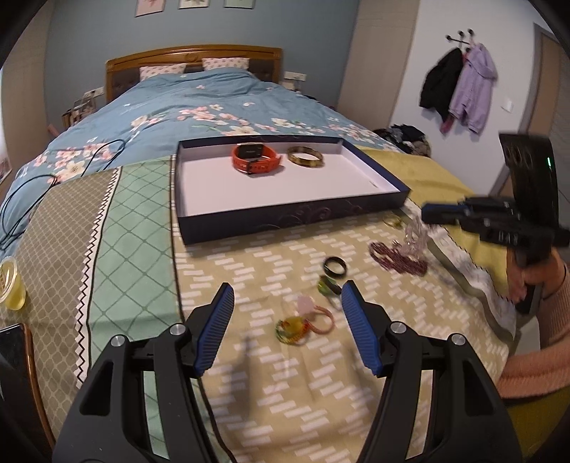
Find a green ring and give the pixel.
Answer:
(330, 287)

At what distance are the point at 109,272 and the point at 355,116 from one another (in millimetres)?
2645

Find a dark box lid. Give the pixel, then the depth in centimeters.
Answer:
(296, 217), 21.6 centimeters

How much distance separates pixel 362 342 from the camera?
0.263 feet

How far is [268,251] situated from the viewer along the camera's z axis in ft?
0.637

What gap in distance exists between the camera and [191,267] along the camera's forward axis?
16.7cm

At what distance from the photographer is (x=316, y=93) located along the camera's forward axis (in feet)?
7.447

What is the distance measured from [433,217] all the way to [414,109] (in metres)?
1.954

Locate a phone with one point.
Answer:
[14,342]

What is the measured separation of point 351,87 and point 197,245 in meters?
2.725

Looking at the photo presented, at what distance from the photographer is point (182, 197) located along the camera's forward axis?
228 millimetres

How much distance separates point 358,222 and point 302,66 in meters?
2.508

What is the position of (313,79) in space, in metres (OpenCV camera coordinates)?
(0.308, -1.753, 2.123)

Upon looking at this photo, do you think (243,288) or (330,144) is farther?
(330,144)

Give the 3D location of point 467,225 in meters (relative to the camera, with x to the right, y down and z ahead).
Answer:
(0.164, -0.004, 0.150)

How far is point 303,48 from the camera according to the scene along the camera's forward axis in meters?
1.799

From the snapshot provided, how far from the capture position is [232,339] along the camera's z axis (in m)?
0.130

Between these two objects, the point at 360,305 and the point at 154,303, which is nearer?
the point at 360,305

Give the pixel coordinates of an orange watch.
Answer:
(257, 159)

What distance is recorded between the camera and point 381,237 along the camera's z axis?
23.5 cm

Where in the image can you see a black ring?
[335,267]

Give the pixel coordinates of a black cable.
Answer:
(55, 178)
